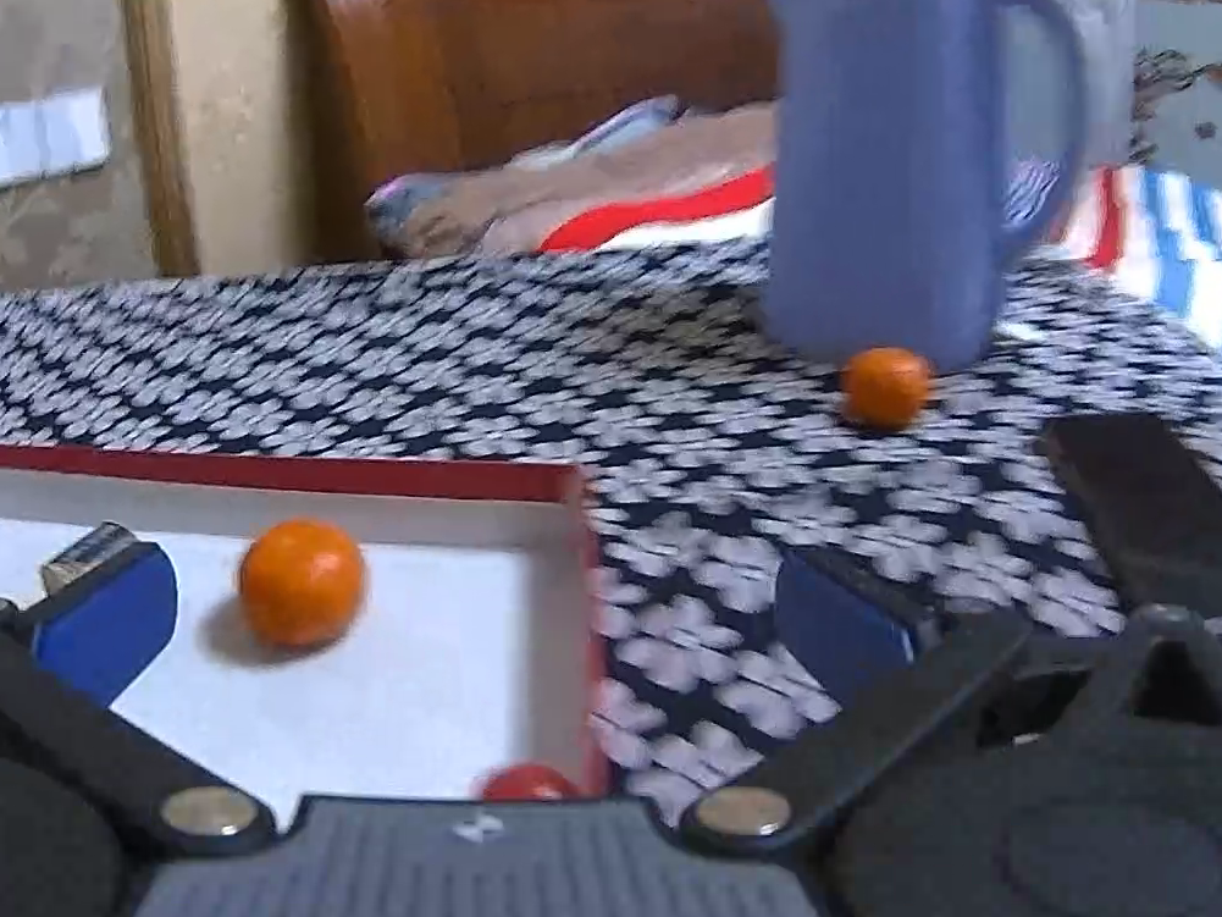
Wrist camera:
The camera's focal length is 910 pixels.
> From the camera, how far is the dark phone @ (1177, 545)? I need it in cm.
Around 27 centimetres.
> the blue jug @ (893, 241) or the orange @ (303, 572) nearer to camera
The orange.
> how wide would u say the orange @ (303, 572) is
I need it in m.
Around 0.04 metres across.
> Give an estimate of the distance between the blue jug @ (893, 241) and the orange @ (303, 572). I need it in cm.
Best guess: 35 centimetres.
